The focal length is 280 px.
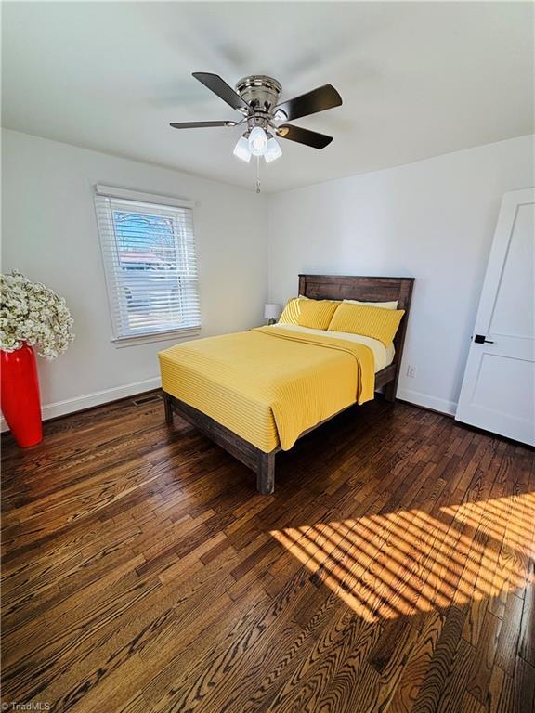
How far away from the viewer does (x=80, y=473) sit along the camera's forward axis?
206cm

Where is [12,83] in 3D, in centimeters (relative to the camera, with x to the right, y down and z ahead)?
(-151, -162, 167)

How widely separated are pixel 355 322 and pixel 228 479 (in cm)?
202

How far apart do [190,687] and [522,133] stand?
3874mm

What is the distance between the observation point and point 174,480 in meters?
2.00

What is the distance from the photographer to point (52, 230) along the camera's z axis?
254 centimetres

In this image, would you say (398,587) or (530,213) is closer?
(398,587)

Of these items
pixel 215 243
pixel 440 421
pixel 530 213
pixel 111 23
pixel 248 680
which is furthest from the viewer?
pixel 215 243

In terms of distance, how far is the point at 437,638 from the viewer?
45.3 inches

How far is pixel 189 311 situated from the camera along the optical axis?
12.0ft

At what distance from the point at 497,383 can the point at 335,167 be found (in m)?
2.66

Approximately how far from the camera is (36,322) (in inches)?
84.2

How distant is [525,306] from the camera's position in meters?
2.28

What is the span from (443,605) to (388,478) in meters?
0.80

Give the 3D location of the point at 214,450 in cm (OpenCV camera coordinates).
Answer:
(-44, 78, 234)

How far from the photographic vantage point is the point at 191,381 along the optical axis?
222 cm

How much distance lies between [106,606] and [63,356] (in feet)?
7.45

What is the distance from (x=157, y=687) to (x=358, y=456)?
174 cm

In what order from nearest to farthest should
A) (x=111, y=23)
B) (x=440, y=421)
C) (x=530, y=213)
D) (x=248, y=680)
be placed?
(x=248, y=680)
(x=111, y=23)
(x=530, y=213)
(x=440, y=421)

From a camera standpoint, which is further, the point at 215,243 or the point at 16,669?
the point at 215,243

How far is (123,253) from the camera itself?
2955mm

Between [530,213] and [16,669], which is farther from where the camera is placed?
[530,213]

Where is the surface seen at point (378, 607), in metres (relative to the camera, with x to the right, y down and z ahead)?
(0.50, 1.13, 1.26)
